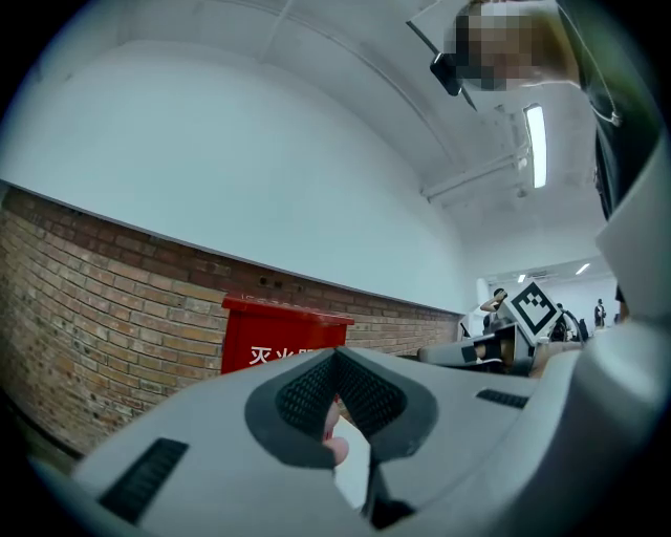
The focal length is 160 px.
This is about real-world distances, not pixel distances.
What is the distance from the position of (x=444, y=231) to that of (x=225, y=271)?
2.675 m

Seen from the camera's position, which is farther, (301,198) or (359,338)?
(359,338)

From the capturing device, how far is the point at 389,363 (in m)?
0.080

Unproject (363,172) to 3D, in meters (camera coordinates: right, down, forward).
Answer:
(0.214, -0.745, 1.109)

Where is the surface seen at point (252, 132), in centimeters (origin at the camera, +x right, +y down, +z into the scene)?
(-44.2, -72.0, 62.5)

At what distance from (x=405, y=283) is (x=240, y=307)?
1187 mm

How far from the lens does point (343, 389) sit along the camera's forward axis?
9.2cm

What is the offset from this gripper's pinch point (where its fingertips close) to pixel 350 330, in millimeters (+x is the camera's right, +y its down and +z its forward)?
(90, 355, 876)

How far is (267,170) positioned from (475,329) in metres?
4.103

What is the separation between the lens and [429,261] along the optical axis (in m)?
1.577

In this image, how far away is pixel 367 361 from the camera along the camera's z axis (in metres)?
0.085

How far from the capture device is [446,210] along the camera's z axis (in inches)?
96.40

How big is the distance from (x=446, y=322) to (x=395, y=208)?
197.4 centimetres

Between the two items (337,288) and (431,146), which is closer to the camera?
(337,288)

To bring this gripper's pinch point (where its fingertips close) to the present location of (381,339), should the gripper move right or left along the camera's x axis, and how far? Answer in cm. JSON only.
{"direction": "right", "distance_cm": 34.6}

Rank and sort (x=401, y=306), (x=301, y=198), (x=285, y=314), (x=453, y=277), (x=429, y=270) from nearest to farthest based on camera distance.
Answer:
(x=285, y=314) → (x=301, y=198) → (x=401, y=306) → (x=429, y=270) → (x=453, y=277)

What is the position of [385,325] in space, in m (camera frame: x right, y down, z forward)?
(0.399, 0.462, 1.200)

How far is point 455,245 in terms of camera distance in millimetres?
2426

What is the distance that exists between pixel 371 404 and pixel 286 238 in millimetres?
697

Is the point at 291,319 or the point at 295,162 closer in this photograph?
the point at 291,319

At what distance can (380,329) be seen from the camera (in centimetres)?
115.3

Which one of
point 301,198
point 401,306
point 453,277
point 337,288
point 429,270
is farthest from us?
point 453,277

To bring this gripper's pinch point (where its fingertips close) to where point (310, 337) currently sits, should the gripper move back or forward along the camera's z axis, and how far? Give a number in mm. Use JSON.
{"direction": "forward", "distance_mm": 284}

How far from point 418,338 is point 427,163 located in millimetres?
2200

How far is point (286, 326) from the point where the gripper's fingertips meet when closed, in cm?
29.7

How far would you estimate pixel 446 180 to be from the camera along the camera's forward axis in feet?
5.291

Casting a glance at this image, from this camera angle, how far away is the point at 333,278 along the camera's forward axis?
0.811 m
